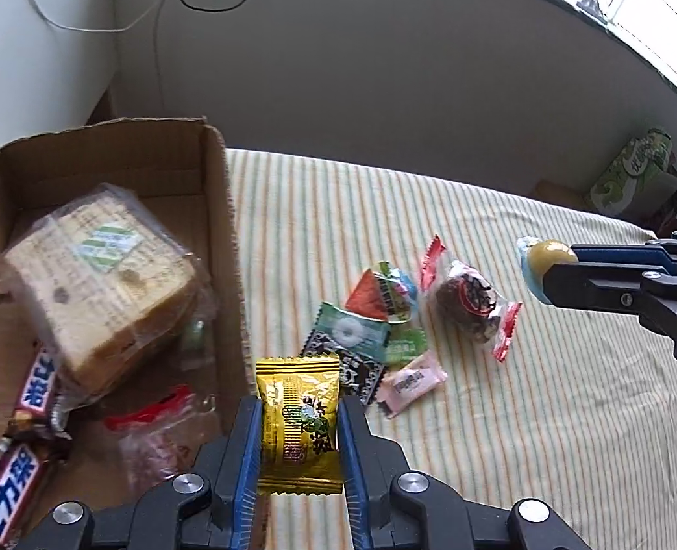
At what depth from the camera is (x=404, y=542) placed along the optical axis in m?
0.060

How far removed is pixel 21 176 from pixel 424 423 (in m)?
0.318

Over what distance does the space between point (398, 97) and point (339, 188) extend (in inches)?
18.36

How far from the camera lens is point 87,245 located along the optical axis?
0.599 ft

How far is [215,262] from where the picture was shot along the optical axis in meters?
0.226

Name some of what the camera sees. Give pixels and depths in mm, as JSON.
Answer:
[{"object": "yellow snack packet", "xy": [298, 425], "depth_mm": 105}, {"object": "striped counter", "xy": [534, 457], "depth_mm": 229}, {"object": "loose snacks", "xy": [388, 320], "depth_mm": 245}]

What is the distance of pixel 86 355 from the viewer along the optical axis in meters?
0.146

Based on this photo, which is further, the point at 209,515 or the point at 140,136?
the point at 140,136

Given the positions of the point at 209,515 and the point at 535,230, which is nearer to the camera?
the point at 209,515

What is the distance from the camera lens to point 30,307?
15.7 cm

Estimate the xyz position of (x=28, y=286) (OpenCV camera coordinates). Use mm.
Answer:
(-158, 3, 160)

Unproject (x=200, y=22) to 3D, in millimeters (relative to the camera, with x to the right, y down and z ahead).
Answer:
(-206, -406, 516)

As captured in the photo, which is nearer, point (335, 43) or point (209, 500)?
point (209, 500)

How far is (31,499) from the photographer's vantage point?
12.3cm

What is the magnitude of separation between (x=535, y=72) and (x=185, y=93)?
0.655 metres

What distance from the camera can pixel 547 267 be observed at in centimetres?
14.2

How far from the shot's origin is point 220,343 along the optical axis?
7.81 inches

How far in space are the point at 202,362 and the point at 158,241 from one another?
0.070 m
